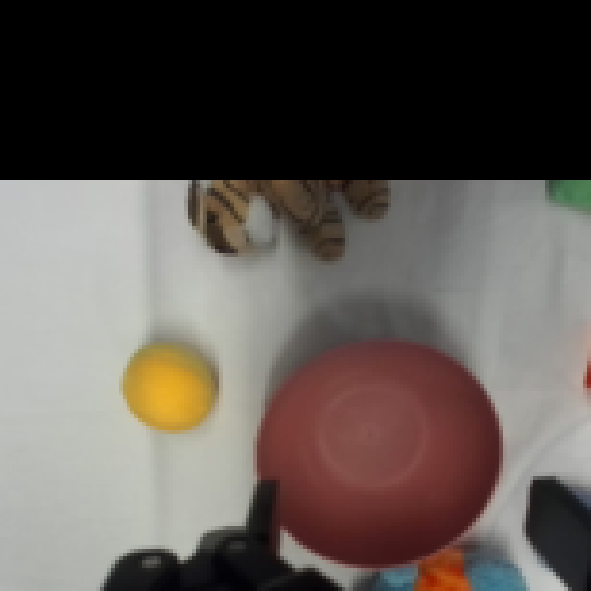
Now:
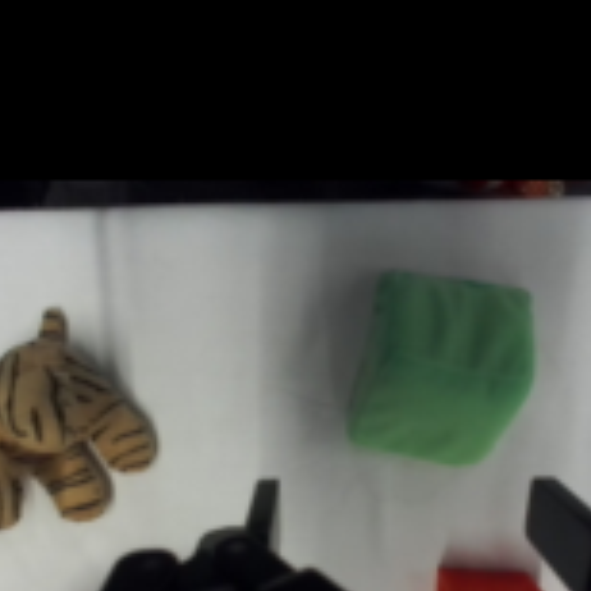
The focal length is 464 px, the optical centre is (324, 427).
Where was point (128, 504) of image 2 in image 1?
[357, 254]
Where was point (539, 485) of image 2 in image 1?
on the gripper
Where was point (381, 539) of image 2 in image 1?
[559, 289]
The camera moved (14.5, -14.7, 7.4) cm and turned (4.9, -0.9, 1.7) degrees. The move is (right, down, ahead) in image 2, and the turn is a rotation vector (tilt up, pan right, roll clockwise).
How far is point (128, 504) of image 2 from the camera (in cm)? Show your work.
Same point in image 1: (357, 254)
Lens distortion: small
Corrected for the turn = (357, 254) rotated by (-4.9, 0.9, -1.7) degrees = (359, 297)
Shift in x = 359 - 128 = 231 px
Pixels from centre = 359 - 324 = 35 px
Depth = (focal length * move right - pixels from centre * move ahead) / shift = (464 * 14.5 - 35 * 7.4) / 231 = (6728 - 259) / 231 = 6469 / 231 = 28.0 cm
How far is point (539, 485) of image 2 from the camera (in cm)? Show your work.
Same point in image 1: it moves with the camera, so can't triangulate
Depth ≈ 14.0 cm
